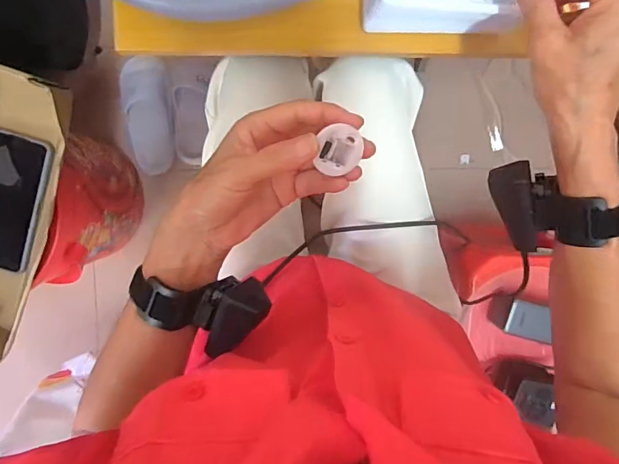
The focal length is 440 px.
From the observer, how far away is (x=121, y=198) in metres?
0.75

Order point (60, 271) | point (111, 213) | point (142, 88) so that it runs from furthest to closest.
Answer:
point (142, 88)
point (111, 213)
point (60, 271)

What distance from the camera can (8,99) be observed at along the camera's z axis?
0.49 meters

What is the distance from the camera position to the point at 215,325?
325 millimetres

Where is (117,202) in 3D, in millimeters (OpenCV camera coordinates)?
(-323, -50, 732)

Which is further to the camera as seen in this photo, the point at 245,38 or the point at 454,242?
the point at 454,242

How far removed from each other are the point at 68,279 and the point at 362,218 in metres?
0.45

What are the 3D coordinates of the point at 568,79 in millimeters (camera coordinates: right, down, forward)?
(161, -95, 280)

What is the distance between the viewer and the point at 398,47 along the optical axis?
1.418 ft

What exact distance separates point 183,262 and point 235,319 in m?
0.06

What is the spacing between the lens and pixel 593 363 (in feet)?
1.06

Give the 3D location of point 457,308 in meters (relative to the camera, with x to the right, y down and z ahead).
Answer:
(0.168, 0.087, 0.510)

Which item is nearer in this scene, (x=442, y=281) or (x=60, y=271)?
(x=442, y=281)

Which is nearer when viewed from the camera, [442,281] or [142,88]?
[442,281]

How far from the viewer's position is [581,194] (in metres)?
0.30

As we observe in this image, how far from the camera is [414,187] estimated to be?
0.48 m

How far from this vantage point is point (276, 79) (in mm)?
474

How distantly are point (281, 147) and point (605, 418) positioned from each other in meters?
0.29

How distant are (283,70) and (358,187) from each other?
0.490 feet

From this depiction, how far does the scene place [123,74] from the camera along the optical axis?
32.44 inches

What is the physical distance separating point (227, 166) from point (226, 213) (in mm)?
31

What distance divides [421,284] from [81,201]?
45.7 cm

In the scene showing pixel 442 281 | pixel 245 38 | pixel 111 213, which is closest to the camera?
pixel 245 38
